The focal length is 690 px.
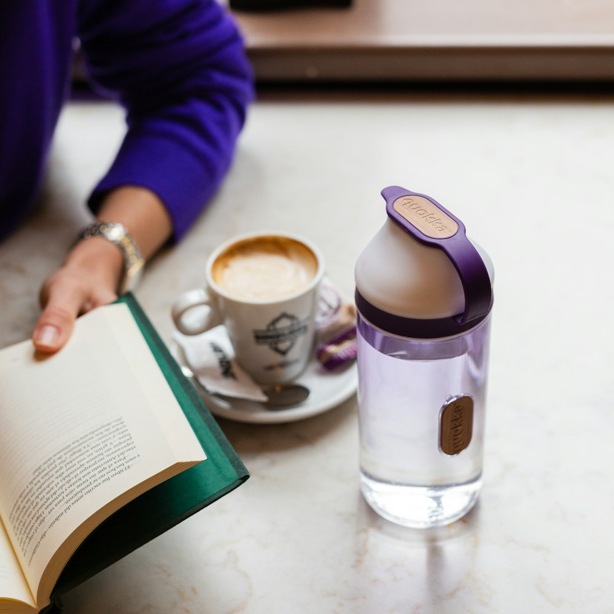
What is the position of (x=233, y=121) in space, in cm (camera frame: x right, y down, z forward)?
(-11, -28, 106)

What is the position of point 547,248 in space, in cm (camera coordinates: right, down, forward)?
(30, -7, 87)

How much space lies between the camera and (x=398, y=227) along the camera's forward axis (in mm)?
445

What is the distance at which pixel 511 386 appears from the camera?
69 cm

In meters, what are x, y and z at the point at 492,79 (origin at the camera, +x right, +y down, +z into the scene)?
(0.33, -0.40, 1.23)

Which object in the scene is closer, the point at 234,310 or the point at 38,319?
the point at 234,310

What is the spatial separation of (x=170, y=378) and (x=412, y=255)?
261 mm

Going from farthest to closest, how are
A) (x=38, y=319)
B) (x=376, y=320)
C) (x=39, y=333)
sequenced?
(x=38, y=319), (x=39, y=333), (x=376, y=320)

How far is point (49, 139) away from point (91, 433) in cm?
66

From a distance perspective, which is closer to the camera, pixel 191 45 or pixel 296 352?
pixel 296 352

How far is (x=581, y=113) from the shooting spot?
1146 mm

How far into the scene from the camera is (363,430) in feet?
1.83

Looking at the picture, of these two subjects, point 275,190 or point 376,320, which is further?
point 275,190

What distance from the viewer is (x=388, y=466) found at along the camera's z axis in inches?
21.5

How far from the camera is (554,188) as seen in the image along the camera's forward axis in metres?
0.98

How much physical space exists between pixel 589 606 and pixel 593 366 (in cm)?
27

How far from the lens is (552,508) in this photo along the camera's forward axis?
22.8 inches

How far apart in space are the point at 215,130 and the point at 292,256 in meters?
0.39

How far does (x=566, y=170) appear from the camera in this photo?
102 cm

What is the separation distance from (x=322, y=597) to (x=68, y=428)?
235 mm

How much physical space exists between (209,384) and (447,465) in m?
0.25

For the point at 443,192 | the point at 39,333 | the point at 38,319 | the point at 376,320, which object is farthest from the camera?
the point at 443,192

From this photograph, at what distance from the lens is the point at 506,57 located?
3.93ft
